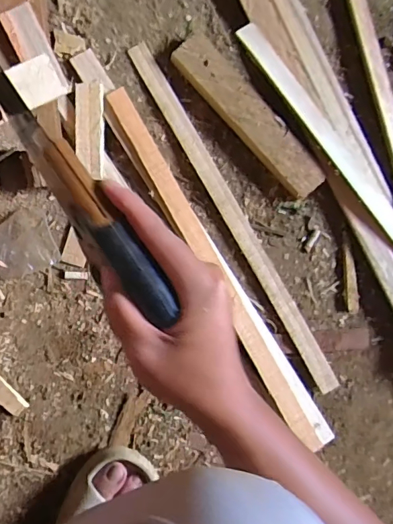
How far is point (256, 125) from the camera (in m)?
0.565
